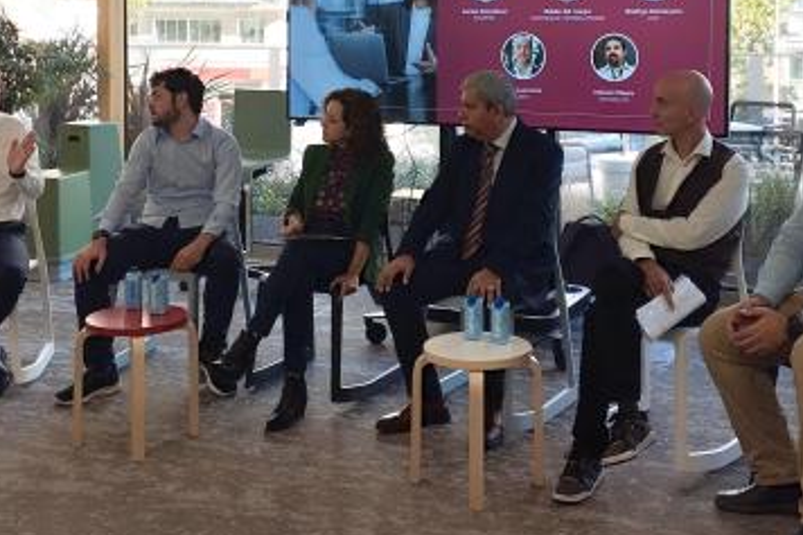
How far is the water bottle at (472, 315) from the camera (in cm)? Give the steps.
Endpoints: (473, 295), (473, 340)
Physical span ≈ 12.6 cm
Apparent span = 340 - 295 = 45 px
Focal length ≈ 1380 px
Depth = focal length * physical span / apparent span = 1380 * 12.6 / 45 = 386.4 cm
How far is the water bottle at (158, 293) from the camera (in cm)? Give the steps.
Endpoints: (157, 270), (157, 315)
Physical span ≈ 13.8 cm
Apparent span = 315 - 270 = 45 px
Depth = focal length * physical span / apparent span = 1380 * 13.8 / 45 = 423.2 cm
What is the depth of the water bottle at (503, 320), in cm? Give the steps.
Endpoints: (501, 297), (501, 343)
Physical span ≈ 12.7 cm
Apparent span = 343 - 297 = 46 px
Depth = focal length * physical span / apparent span = 1380 * 12.7 / 46 = 381.0 cm
